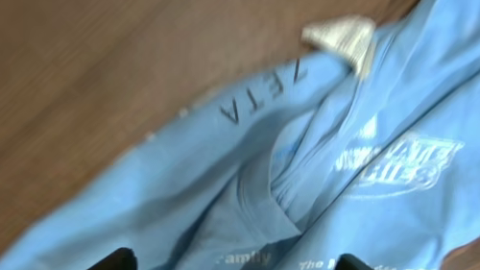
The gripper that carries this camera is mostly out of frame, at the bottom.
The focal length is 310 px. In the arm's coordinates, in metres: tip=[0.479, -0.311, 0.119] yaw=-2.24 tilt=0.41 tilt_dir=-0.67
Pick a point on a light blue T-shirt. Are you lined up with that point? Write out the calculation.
Light blue T-shirt: at (324, 164)
Spot straight below the gripper: (235, 193)
Error right in the image: about 0.062 m
Error up in the image: about 0.021 m
Image right, in the arm's axes = (cos(yaw), sin(yaw)) = (cos(-2.24), sin(-2.24)) = (-0.620, -0.784)
Image up, in the arm's axes = (-sin(yaw), cos(yaw)) = (0.784, -0.620)
Move = error right * image right + error up * image up = 0.062 * (-0.620, -0.784) + 0.021 * (0.784, -0.620) = (-0.022, -0.062) m
Goal = tip + move = (0.479, -0.311) + (-0.022, -0.062) = (0.457, -0.373) m
Distance to move = sqrt((-0.022)^2 + (-0.062)^2) = 0.066 m
Lined up (within 0.02 m)? 0.066 >= 0.02, so no
